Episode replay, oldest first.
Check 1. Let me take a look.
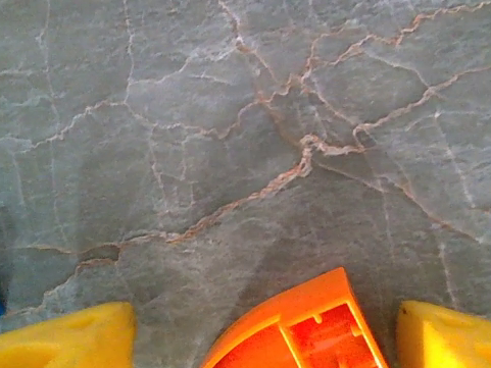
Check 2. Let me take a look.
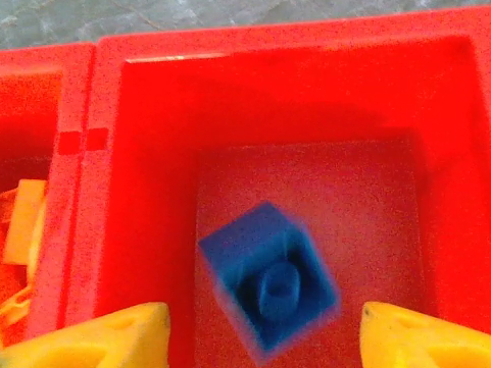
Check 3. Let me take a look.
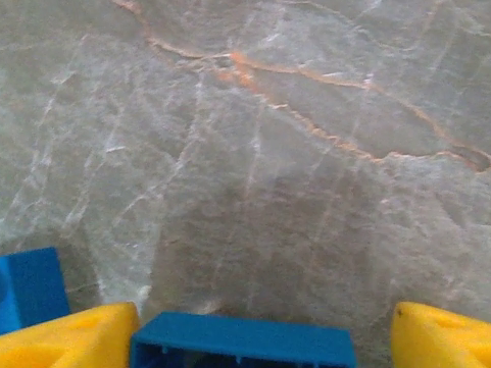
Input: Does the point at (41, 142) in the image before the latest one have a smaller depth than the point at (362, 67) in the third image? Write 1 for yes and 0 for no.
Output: 0
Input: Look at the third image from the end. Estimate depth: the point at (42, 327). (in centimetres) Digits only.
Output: 7.9
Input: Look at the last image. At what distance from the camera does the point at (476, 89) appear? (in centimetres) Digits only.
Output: 9.8
